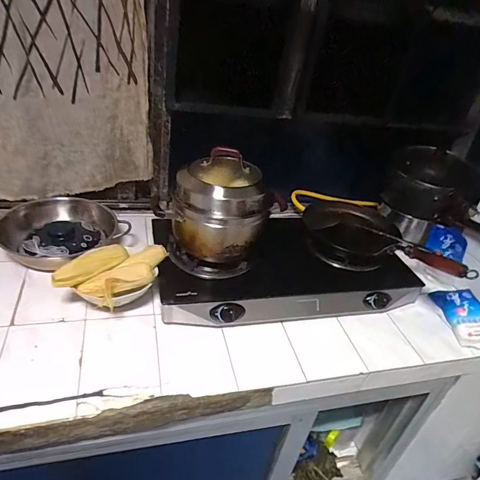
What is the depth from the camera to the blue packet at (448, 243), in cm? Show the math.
Opposite edges: (427, 234), (466, 248)
True size across the view ≈ 11.6 cm
Size in pixels = √((466 - 427)² + (248 - 234)²) = 41 px
Focal length ≈ 380 px
Distance from the camera = focal length × true size / size in pixels = 380 × 11.6 / 41 = 107.5 cm
